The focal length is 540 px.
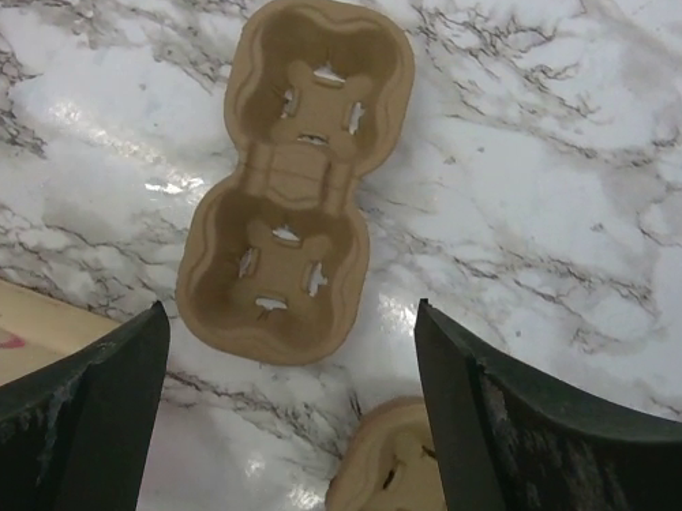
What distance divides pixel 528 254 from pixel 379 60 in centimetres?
15.4

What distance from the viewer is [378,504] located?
31.6cm

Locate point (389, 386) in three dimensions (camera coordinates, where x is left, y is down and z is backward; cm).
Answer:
(-3.0, 8.3, -34.4)

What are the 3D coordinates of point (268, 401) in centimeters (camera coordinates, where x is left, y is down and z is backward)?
(4.7, 9.4, -34.3)

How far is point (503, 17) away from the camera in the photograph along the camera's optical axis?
1.171 ft

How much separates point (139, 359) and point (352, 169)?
8.21 inches

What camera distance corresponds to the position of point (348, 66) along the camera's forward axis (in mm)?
342

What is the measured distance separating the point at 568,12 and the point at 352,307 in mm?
243

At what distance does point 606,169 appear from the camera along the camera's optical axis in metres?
0.352

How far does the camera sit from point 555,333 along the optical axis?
34.7 centimetres

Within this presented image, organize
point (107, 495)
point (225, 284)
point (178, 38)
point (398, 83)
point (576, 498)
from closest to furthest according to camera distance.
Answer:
point (576, 498), point (107, 495), point (398, 83), point (225, 284), point (178, 38)

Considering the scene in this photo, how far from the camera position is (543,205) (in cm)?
35.1

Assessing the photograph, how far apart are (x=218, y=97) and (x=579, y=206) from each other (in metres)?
0.246

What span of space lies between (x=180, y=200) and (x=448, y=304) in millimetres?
187

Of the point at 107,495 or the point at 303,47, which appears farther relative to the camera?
the point at 303,47

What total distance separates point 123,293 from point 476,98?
0.265 meters

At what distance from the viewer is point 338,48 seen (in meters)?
0.329

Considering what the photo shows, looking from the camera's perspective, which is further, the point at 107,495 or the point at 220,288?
the point at 220,288

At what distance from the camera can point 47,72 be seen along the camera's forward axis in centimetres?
35.2

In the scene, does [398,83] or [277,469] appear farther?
[277,469]

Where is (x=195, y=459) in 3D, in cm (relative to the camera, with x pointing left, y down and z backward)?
(9.4, 13.2, -34.1)

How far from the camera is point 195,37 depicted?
0.354m

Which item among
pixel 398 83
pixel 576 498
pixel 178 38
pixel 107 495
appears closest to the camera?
pixel 576 498
